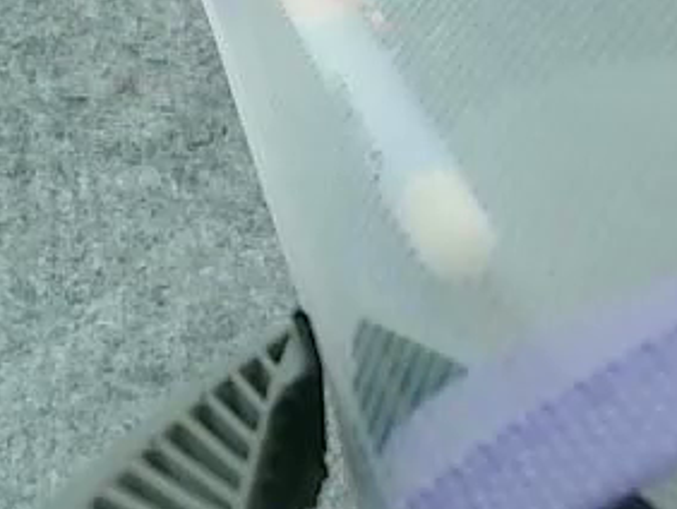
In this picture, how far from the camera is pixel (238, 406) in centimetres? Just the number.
11.7
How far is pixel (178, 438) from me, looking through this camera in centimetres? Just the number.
11.0
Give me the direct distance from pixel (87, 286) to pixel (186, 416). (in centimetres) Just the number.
15.8
